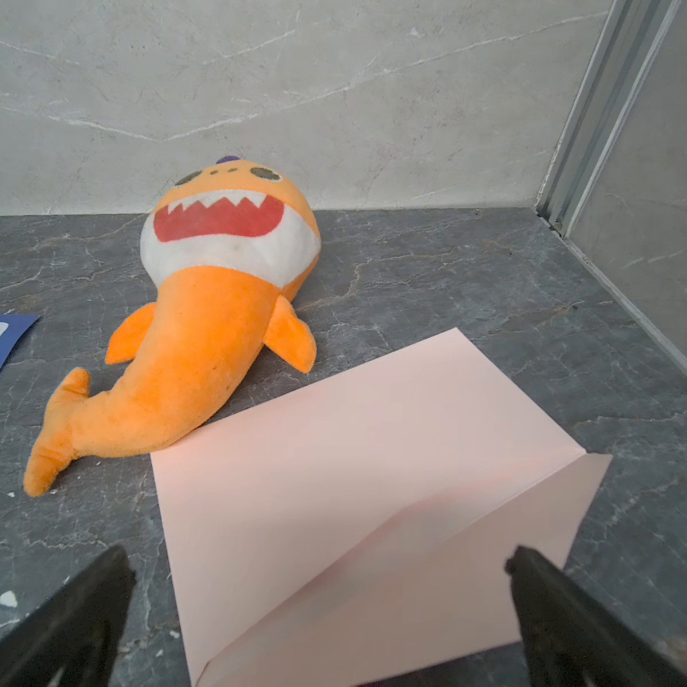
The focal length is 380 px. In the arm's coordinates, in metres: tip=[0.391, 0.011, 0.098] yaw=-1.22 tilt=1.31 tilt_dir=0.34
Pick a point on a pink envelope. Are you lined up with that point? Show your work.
Pink envelope: pixel (334, 445)
Going straight down, the gripper lands at: (325, 654)
Error right in the image ≈ 0.004 m
Error up in the image ≈ 0.088 m
Image right, in the arm's axes = (cos(yaw), sin(yaw)) = (cos(-1.22), sin(-1.22)) = (0.344, -0.939)
Image up, in the arm's axes = (-sin(yaw), cos(yaw)) = (0.939, 0.344)
Move = error right · image right + error up · image up = 0.004 · (0.344, -0.939) + 0.088 · (0.939, 0.344) = (0.084, 0.027) m
Target = tip + move = (0.391, 0.011) + (0.084, 0.027) = (0.475, 0.038) m
Distance to move = √(0.084² + 0.027²) = 0.088 m
Lined up (within 0.02 m)? 0.088 ≥ 0.02, so no
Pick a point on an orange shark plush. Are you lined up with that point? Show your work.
Orange shark plush: pixel (185, 356)
Going straight down, the gripper lands at: (325, 654)
Error right in the image ≈ -0.070 m
Error up in the image ≈ 0.099 m
Image right, in the arm's axes = (cos(yaw), sin(yaw)) = (cos(-1.22), sin(-1.22)) = (0.344, -0.939)
Image up, in the arm's axes = (-sin(yaw), cos(yaw)) = (0.939, 0.344)
Move = error right · image right + error up · image up = -0.070 · (0.344, -0.939) + 0.099 · (0.939, 0.344) = (0.069, 0.100) m
Target = tip + move = (0.391, 0.011) + (0.069, 0.100) = (0.460, 0.111) m
Distance to move = √(0.069² + 0.100²) = 0.121 m
Lined up (within 0.02 m)? 0.121 ≥ 0.02, so no
